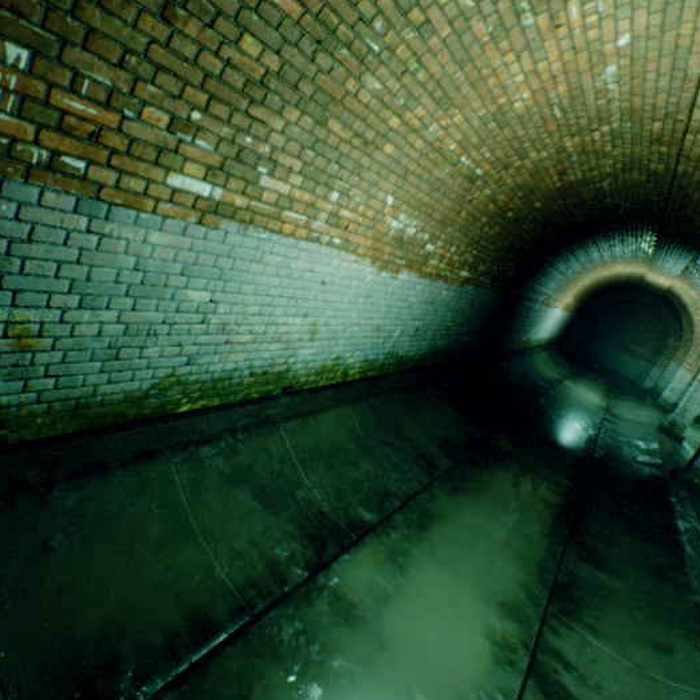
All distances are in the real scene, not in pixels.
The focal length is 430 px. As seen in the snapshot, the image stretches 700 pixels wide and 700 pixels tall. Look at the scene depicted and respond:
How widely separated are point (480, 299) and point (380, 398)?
327 centimetres

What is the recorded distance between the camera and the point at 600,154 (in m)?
5.00

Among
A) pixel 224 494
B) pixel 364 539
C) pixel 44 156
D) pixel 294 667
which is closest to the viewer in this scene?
pixel 44 156

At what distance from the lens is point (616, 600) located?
4823mm

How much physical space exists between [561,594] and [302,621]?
2.91m

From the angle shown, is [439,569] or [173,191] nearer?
[173,191]

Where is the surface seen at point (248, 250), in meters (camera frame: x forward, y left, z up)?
(3.17, 0.75, 0.76)

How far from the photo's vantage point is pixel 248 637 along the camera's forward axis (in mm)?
3022

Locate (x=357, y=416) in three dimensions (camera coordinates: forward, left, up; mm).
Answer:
(5610, -102, -831)

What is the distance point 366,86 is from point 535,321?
12.6 m

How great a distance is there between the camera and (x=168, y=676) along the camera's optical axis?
2527mm

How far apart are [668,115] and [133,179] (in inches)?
187

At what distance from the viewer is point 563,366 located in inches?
736

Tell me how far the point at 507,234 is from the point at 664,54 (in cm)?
384

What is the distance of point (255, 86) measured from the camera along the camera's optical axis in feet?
7.87

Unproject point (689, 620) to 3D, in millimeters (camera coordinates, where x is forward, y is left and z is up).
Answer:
(4591, -3547, -2792)

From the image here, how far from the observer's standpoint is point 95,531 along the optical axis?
2.87 meters

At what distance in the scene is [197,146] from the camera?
2.42 meters

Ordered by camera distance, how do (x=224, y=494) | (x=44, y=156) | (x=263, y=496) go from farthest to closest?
1. (x=263, y=496)
2. (x=224, y=494)
3. (x=44, y=156)

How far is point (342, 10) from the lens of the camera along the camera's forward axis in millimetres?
2283

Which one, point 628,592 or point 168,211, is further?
point 628,592

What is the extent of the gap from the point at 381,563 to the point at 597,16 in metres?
4.66

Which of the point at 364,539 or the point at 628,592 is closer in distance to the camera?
the point at 364,539
